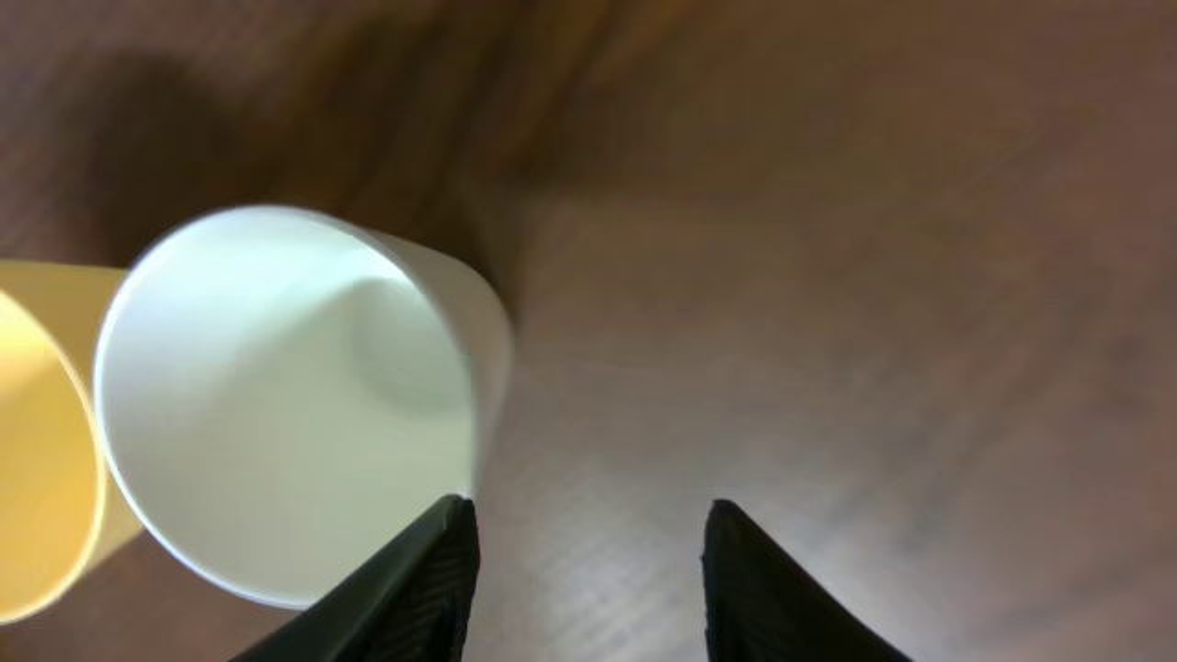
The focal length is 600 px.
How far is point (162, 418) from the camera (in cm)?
12.5
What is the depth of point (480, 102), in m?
0.182
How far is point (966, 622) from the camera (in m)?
0.195
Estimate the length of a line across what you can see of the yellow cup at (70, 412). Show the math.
Actual span ~ 6.8 cm
Edge pixels: (70, 267), (70, 585)
Span in pixels = 585 - 267 = 318 px
